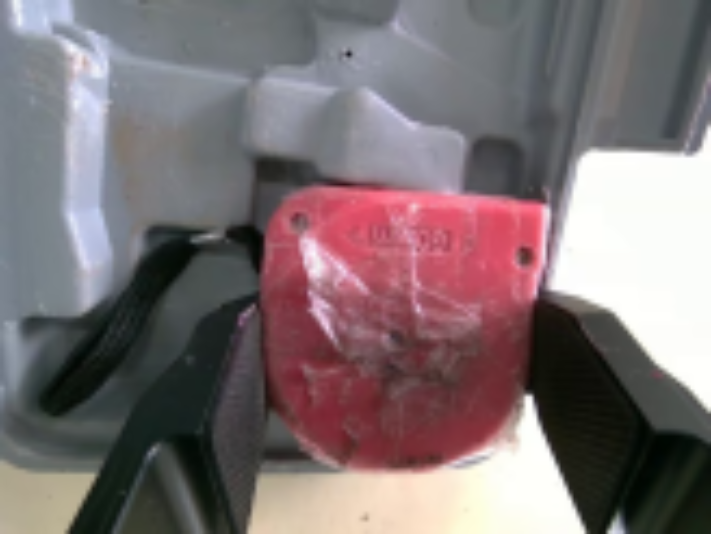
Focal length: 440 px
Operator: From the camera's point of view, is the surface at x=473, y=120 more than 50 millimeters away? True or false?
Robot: true
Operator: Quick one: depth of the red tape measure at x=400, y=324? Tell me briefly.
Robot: About 85 millimeters from the camera.
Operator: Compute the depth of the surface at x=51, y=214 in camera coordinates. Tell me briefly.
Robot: The depth is 81 millimeters.
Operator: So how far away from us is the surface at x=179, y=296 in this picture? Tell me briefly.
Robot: It's roughly 99 millimeters from the lens.
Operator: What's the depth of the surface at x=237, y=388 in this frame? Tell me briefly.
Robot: About 70 millimeters from the camera.
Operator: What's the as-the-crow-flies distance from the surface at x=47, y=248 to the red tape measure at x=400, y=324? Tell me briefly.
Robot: My estimate is 69 millimeters.
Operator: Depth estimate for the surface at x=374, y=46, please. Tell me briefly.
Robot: That's 94 millimeters.
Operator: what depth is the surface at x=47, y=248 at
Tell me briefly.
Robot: It's roughly 82 millimeters from the lens.
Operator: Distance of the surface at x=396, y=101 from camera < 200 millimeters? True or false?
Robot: true
